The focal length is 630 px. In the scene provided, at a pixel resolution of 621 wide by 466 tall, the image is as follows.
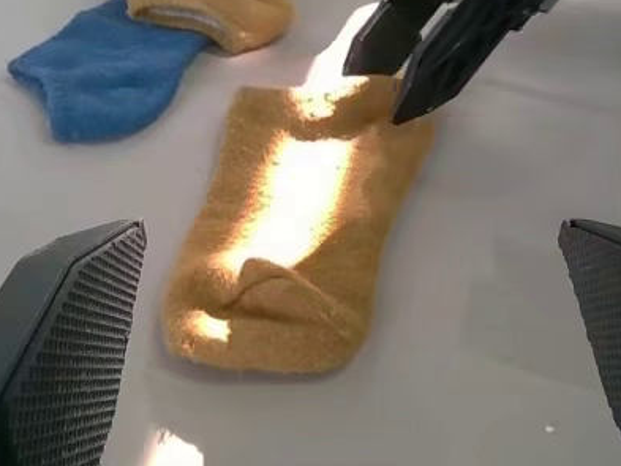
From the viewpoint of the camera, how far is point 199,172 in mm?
286

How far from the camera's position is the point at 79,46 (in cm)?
34.1

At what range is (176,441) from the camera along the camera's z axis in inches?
7.89

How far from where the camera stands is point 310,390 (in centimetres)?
21.3

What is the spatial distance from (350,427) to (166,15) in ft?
0.851

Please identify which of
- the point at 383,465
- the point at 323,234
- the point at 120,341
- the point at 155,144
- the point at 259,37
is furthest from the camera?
the point at 259,37

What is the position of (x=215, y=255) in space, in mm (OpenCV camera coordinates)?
(-36, 9, 242)

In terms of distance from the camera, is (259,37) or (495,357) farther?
(259,37)

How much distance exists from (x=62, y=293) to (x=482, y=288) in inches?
7.72

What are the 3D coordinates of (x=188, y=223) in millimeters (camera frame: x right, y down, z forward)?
(-51, -4, 265)

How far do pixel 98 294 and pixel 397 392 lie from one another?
15.0 centimetres

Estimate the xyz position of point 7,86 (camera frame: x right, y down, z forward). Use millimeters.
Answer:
(-164, -79, 331)

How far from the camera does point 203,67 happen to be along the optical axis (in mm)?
346

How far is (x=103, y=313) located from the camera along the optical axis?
0.273 feet

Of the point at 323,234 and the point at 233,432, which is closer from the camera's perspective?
the point at 233,432

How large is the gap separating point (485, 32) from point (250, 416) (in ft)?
0.597

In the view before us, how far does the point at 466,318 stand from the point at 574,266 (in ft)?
0.438

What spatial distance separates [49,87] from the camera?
0.313 m

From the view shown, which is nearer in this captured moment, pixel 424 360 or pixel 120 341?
pixel 120 341

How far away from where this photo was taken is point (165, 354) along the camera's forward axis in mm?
221

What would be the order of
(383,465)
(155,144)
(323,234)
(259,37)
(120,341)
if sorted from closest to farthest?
1. (120,341)
2. (383,465)
3. (323,234)
4. (155,144)
5. (259,37)

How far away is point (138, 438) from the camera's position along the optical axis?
200mm

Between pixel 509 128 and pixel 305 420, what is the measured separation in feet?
0.597
